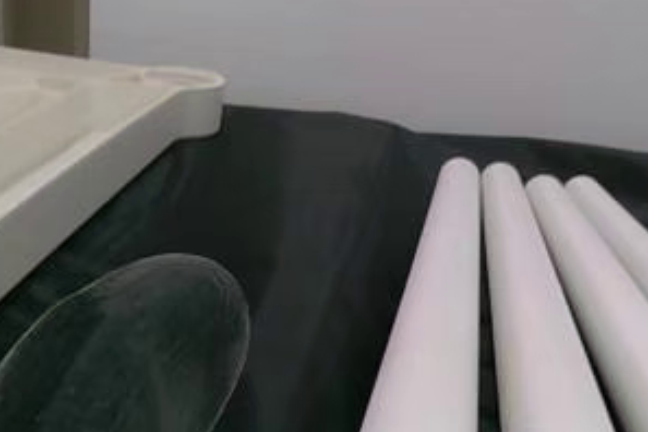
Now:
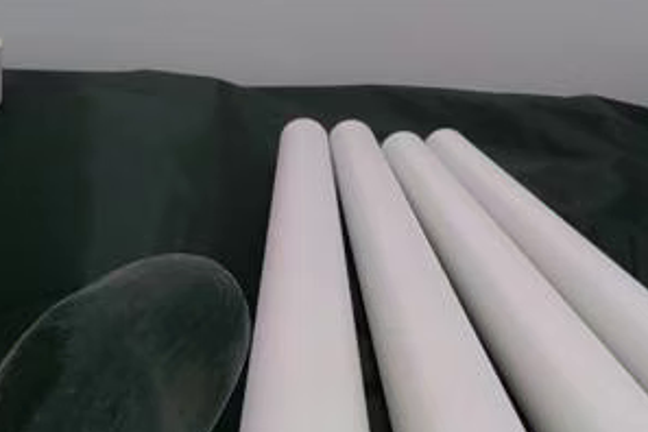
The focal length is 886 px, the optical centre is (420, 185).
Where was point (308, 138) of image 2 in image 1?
[461, 174]
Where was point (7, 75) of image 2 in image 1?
[226, 108]
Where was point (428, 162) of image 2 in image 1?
[563, 202]
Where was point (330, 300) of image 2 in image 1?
[458, 282]
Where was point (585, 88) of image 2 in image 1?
out of view
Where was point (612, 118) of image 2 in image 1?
out of view
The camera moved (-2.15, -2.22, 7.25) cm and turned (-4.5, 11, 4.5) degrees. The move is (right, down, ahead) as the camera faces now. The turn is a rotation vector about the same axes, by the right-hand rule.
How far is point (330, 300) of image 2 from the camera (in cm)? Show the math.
In image 1: (458, 282)
Lens distortion: small
Without the rotation = (458, 282) rotated by (4.5, -11, -4.5) degrees = (292, 216)
Shift in y = 216 - 300 = -84 px
Pixels from centre = 216 - 185 = 31 px
Depth = (focal length · move down - pixels from centre · move ahead) / shift = (886 · (-2.22) - 31 · 7.25) / (-84) = (-1966.92 - 224.75) / (-84) = -2191.67 / (-84) = 26.1 cm
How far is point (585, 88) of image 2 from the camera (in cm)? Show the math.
In image 1: out of view, so can't triangulate
Estimated depth ≈ 63.8 cm
